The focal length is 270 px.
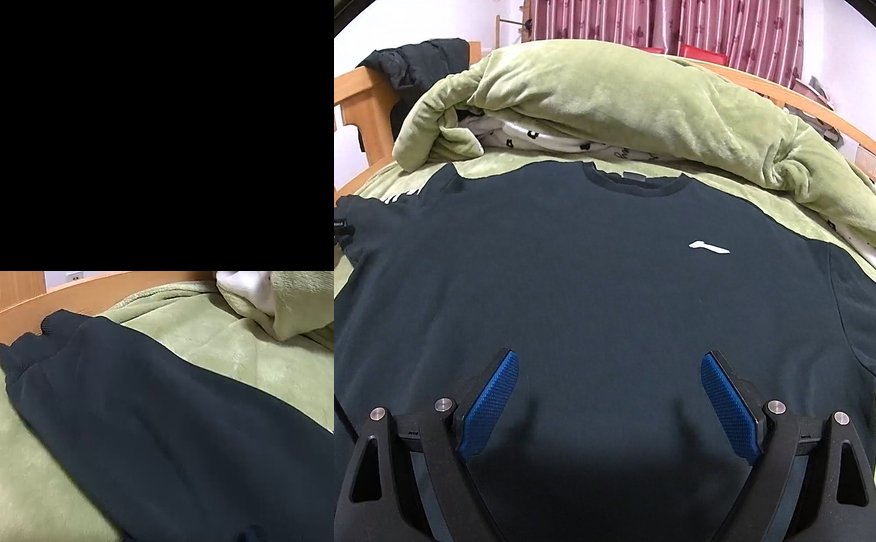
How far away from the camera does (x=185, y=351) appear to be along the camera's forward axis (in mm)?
242

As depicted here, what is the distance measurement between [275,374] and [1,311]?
25.2cm

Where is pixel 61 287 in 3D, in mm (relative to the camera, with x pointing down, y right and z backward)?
(-130, -111, -250)

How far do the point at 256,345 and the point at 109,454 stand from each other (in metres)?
0.199

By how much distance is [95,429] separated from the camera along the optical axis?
0.478 ft

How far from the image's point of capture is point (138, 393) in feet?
0.509

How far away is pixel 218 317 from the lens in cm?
32.2

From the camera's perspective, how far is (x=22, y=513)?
115 millimetres

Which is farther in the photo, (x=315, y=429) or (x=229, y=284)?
(x=229, y=284)

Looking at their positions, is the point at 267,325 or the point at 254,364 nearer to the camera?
the point at 254,364

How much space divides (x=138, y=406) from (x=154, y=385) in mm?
16

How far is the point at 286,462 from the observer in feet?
0.381

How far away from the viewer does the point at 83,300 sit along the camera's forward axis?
273 millimetres

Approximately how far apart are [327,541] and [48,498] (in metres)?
0.135

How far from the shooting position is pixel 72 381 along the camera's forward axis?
0.562 feet

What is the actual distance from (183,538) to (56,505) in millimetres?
66

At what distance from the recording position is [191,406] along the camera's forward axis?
14.1cm

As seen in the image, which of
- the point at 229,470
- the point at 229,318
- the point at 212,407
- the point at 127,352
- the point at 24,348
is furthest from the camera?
the point at 229,318

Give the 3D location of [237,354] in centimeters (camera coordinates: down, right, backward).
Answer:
(-5.1, 6.4, -24.4)

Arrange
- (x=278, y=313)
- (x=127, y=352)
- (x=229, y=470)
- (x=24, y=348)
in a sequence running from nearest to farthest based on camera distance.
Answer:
(x=229, y=470)
(x=127, y=352)
(x=24, y=348)
(x=278, y=313)

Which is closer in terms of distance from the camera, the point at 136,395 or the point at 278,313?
the point at 136,395

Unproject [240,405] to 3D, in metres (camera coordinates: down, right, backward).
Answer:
(-0.001, 0.040, -0.146)
